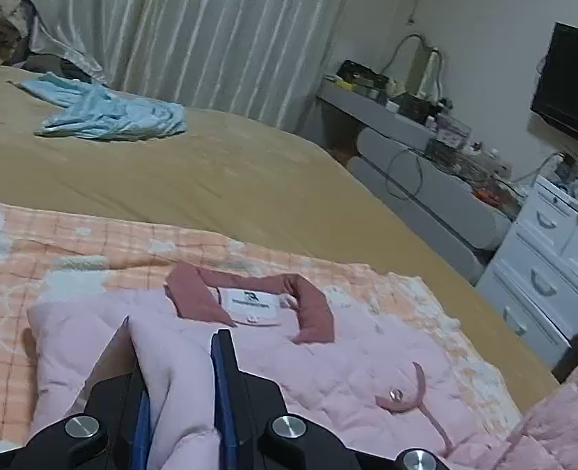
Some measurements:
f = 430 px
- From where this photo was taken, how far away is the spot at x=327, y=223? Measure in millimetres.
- Approx. 1034 millimetres.
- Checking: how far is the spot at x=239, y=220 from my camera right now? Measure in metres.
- Approx. 0.86 metres.
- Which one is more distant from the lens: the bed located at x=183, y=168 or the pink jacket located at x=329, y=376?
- The bed.
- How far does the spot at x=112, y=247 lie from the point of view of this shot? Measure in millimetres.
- Approx. 598 millimetres.
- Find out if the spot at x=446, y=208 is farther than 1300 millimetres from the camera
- Yes.
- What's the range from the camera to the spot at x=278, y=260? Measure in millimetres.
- Approx. 741 millimetres.
